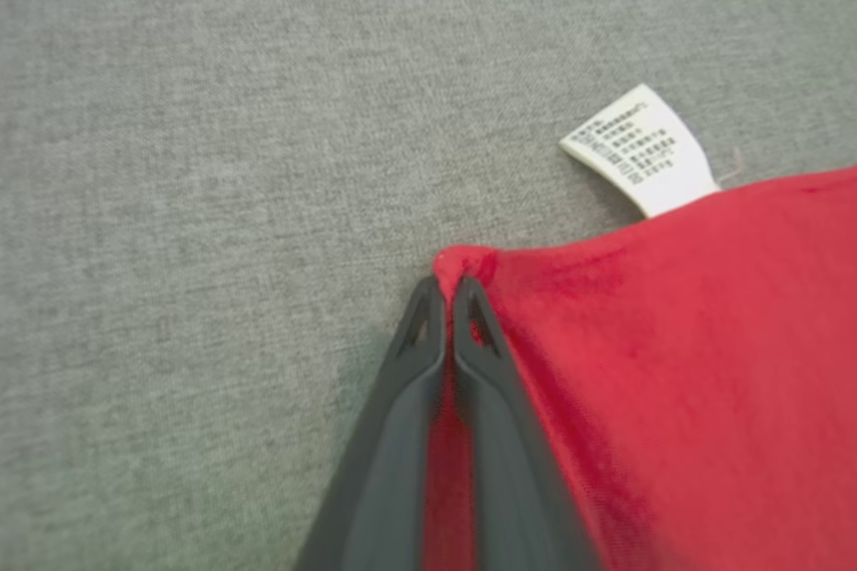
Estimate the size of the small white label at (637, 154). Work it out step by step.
True span ≈ 3.0 cm
Endpoints: (604, 109), (676, 207)
Apparent span = √((676 − 604)² + (207 − 109)²) = 122 px
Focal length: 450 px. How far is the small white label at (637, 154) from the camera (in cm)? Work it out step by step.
Depth = focal length × true span / apparent span = 450 × 3.0 / 122 = 11.1 cm
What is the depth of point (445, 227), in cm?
9.8
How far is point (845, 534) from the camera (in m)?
0.090
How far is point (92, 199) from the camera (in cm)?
9.1
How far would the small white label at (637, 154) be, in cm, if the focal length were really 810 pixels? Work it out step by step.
Depth = focal length × true span / apparent span = 810 × 3.0 / 122 = 19.9 cm
